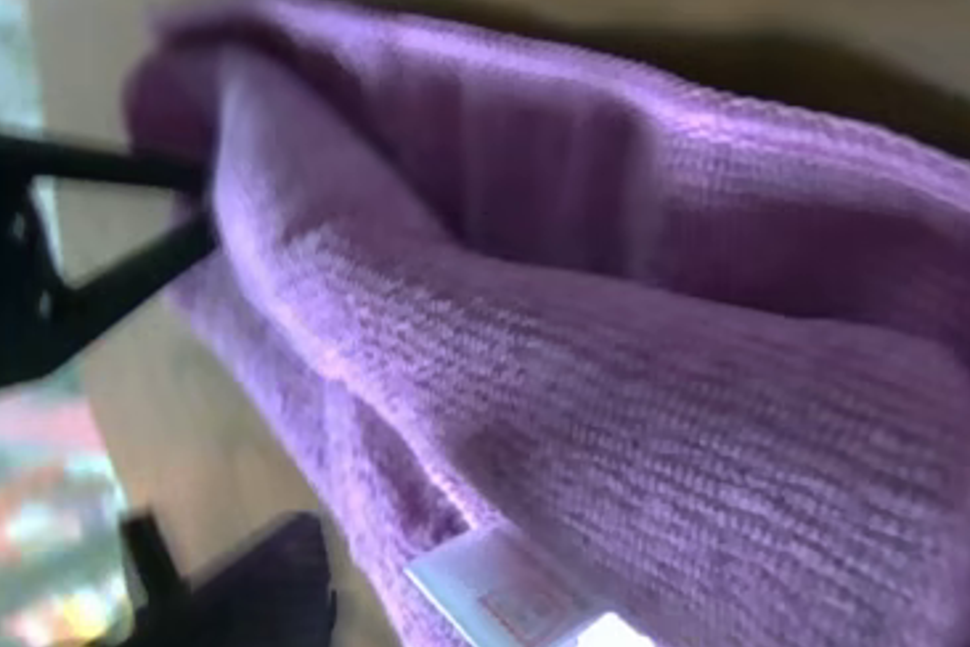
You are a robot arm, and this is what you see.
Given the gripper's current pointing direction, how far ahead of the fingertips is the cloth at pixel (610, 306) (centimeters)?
1.3

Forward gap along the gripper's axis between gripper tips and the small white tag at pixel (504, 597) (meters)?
0.005

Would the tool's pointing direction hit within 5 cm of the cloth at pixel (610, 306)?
yes

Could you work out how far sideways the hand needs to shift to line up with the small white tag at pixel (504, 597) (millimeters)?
12 to the left

